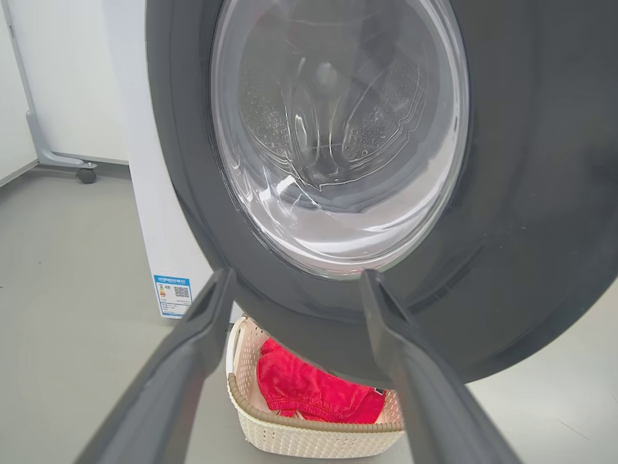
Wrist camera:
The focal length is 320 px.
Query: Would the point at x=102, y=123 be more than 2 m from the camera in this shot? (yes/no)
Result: No
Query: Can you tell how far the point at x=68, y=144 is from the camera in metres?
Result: 1.045 m
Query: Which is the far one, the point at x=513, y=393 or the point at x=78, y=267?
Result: The point at x=78, y=267
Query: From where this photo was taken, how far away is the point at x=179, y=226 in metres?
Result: 0.505 m
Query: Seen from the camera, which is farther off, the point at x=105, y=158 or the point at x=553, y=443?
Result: The point at x=105, y=158
